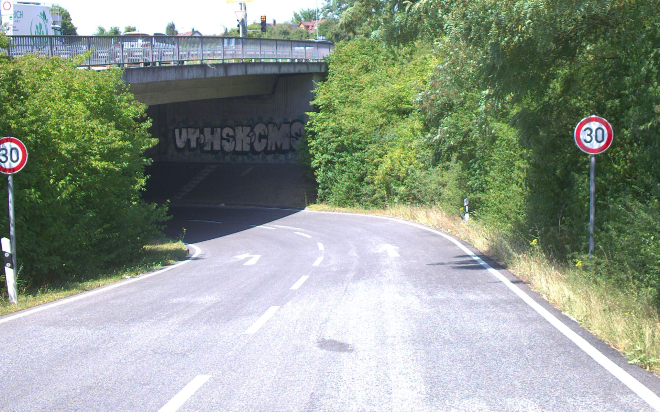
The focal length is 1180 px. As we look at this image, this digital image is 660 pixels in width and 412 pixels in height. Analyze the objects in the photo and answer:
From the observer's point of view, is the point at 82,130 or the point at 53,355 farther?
the point at 82,130

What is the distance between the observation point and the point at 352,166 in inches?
1981

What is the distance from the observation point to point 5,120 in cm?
1994

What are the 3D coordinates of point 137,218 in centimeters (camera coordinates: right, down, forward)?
(-463, 41, 2864)

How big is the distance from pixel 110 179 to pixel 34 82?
3.78 meters

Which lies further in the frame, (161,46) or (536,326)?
(161,46)

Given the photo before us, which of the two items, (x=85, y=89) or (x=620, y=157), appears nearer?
(x=620, y=157)

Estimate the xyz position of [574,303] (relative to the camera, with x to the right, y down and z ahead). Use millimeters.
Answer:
(3094, 1268, 14758)

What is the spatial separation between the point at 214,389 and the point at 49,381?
5.03ft

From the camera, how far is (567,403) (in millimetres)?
8349

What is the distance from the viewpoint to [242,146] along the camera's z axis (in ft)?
205

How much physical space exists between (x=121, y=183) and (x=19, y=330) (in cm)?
1334

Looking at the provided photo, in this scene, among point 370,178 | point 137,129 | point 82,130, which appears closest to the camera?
point 82,130

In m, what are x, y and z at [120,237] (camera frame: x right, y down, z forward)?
(-4.99, 0.85, 28.30)

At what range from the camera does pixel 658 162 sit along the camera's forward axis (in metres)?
16.5

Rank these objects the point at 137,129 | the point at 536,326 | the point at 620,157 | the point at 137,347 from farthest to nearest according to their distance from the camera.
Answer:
the point at 137,129, the point at 620,157, the point at 536,326, the point at 137,347

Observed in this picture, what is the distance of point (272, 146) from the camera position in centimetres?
6120

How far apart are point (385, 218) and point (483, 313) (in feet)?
92.8

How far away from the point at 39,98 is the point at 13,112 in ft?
3.48

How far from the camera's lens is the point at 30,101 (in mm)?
22094

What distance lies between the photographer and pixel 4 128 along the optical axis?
788 inches

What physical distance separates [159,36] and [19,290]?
21.6 m

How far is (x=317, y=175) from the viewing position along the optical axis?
182 ft
